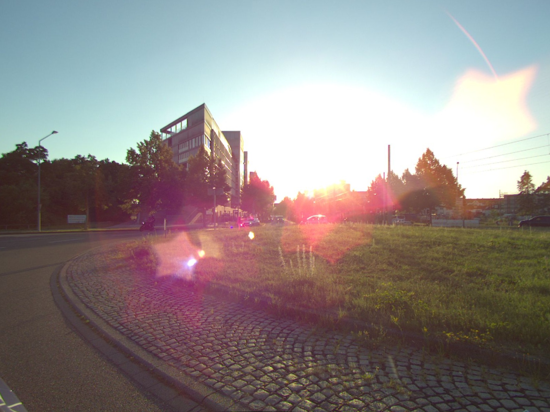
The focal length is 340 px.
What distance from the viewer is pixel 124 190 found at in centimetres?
4482

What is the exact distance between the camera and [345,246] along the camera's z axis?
11659mm

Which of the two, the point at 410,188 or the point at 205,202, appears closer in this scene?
the point at 205,202

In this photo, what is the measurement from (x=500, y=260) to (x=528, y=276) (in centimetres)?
215

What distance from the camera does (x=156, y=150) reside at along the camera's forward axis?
4650cm

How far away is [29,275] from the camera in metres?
8.17

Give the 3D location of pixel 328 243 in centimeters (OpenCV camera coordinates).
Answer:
(196, 136, 1289)

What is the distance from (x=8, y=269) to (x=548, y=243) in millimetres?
16193

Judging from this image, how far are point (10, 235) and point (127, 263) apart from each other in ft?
38.9

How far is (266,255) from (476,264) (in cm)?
506

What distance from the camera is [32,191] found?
1992 inches

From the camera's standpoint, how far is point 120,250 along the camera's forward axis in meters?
13.2

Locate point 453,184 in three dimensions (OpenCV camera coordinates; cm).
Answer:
(3444, -398, 6823)

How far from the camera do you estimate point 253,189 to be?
79.8m

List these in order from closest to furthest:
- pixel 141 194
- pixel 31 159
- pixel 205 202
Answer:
pixel 141 194 < pixel 205 202 < pixel 31 159

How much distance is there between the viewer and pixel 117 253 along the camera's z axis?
12.4 meters

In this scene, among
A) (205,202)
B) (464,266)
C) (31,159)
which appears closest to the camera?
(464,266)

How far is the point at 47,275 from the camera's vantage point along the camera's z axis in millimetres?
8131

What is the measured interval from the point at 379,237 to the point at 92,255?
11699 millimetres

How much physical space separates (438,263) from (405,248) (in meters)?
3.22

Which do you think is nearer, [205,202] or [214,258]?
[214,258]

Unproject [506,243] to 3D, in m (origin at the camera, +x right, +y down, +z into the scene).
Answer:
(7.41, 1.18, 11.38)

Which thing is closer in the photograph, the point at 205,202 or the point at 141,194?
the point at 141,194
